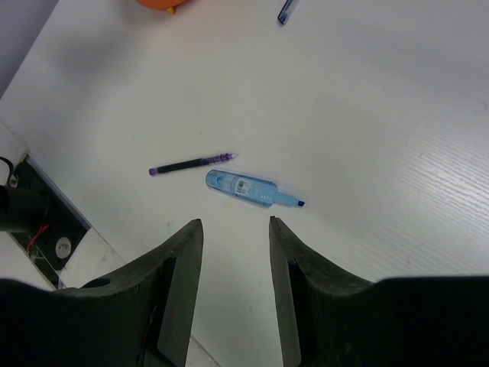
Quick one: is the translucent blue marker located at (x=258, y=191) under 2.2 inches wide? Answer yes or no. Yes.
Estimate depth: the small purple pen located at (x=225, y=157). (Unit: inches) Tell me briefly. The camera is 13.6 inches from the small purple pen located at (x=225, y=157).
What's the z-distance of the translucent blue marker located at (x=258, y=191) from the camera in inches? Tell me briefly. 12.5 inches from the camera.
